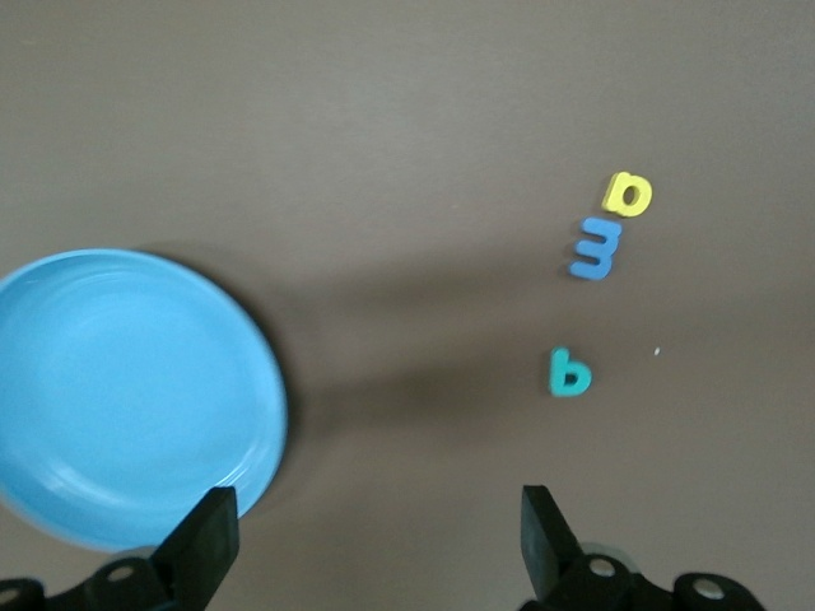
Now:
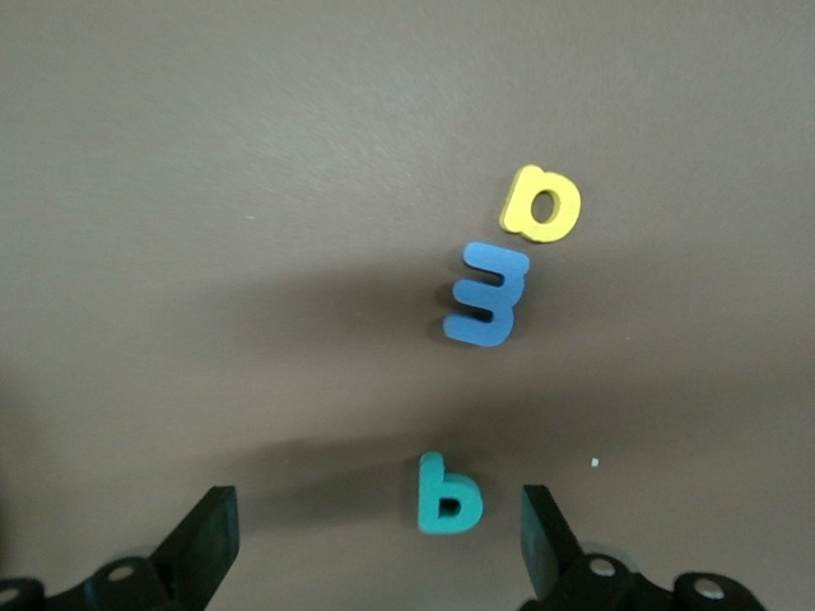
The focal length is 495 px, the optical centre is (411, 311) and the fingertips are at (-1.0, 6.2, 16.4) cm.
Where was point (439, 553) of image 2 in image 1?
[565, 407]
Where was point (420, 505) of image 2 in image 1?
[552, 380]
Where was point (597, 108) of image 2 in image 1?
[661, 135]
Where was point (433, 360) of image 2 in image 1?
[562, 289]
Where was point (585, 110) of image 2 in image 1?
[654, 136]
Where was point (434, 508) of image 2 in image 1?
[561, 380]
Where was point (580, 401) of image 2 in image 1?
[649, 313]
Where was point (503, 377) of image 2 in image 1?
[604, 299]
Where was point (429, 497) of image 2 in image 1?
[557, 374]
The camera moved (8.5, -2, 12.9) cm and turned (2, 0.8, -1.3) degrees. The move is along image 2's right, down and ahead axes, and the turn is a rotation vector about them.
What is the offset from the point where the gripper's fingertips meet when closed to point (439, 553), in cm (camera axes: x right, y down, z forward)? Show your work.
Match in image 1: (565, 407)
Lens distortion: small
Without the rotation = (565, 407) rotated by (-2, -0.8, 1.3) degrees = (556, 428)
Parallax in y = 428 - 553 = -125 px
Pixels from centre = 428 - 311 = 117 px
Depth = (focal length × move down - pixels from centre × move ahead) / parallax = (495 × (-2) - 117 × 12.9) / (-125) = (-990 - 1509.3) / (-125) = -2499.3 / (-125) = 20.0 cm
Right of the camera = (x - centre x) × depth / focal length = (439 - 411) × 20.0 / 495 = 1.1 cm
Down from the camera = (y - centre y) × depth / focal length = (553 - 311) × 20.0 / 495 = 9.8 cm
From the fingertips = (right, down, depth) - fingertips = (1.1, 9.8, 20.0) - (-1.0, 6.2, 16.4) = (2.1, 3.6, 3.6) cm
Between the fingers? no
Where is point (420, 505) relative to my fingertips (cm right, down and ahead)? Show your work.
Match in image 1: (552, 380)
Lens distortion: small
Without the rotation = (552, 380) rotated by (-2, -0.8, 1.3) degrees = (544, 401)
Parallax in x = 544 - 420 = 124 px
Pixels from centre = 544 - 411 = 133 px
Depth = (focal length × move right - pixels from centre × move ahead) / parallax = (495 × 8.5 - 133 × 12.9) / 124 = (4207.5 - 1715.7) / 124 = 2491.8 / 124 = 20.1 cm
Right of the camera = (x - centre x) × depth / focal length = (420 - 411) × 20.1 / 495 = 0.4 cm
Down from the camera = (y - centre y) × depth / focal length = (505 - 311) × 20.1 / 495 = 7.9 cm
From the fingertips = (right, down, depth) - fingertips = (0.4, 7.9, 20.1) - (-1.0, 6.2, 16.4) = (1.4, 1.7, 3.7) cm
Between the fingers? no
